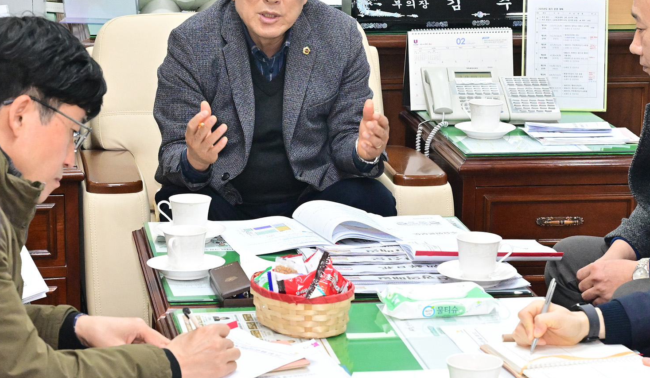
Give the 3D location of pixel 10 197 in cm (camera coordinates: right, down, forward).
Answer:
(-47, 1, 172)

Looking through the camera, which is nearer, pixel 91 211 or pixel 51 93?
pixel 51 93

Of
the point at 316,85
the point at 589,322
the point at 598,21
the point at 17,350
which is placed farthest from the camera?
the point at 598,21

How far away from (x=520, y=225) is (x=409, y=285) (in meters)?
1.09

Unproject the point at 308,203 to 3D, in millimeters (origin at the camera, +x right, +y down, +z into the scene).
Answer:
(-35, 30, 2450)

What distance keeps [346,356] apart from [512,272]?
489mm

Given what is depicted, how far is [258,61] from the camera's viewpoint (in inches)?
115

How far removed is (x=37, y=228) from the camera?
301 centimetres

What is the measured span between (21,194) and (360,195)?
130 centimetres

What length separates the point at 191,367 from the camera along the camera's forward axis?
166cm

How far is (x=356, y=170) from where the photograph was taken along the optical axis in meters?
2.88

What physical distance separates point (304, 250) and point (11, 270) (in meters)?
0.65

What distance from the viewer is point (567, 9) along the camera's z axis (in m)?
3.46

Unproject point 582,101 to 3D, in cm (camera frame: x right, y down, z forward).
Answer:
(75, -26, 348)

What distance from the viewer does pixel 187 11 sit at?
12.2 ft

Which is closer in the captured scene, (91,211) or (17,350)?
(17,350)

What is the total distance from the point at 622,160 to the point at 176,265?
1.41 meters

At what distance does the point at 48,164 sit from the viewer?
5.82 feet

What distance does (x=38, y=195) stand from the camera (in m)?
1.77

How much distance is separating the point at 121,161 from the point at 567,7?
137 cm

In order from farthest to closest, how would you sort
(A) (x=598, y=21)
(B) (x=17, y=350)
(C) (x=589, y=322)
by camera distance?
(A) (x=598, y=21)
(C) (x=589, y=322)
(B) (x=17, y=350)

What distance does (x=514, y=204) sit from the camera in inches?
121
